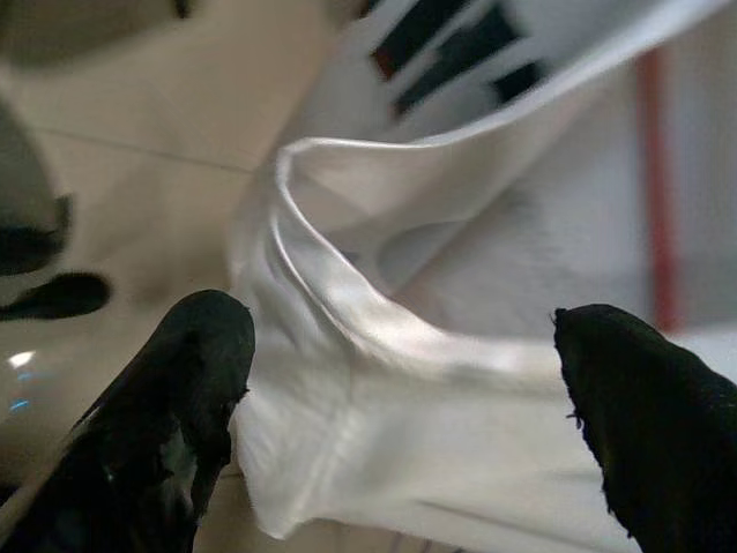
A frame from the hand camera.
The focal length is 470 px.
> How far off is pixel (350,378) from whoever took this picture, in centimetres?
16.5 centimetres.
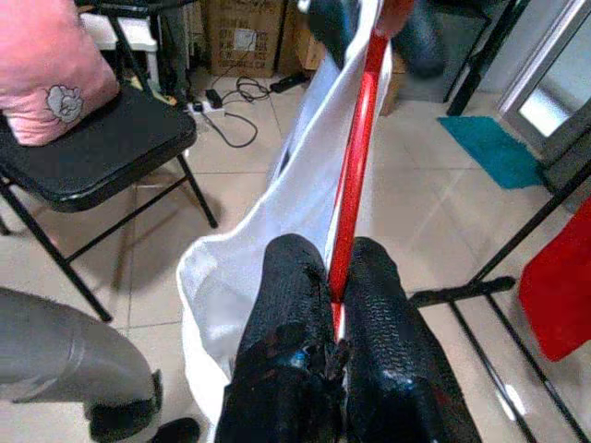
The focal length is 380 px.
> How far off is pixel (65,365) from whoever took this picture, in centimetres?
37.8 centimetres.
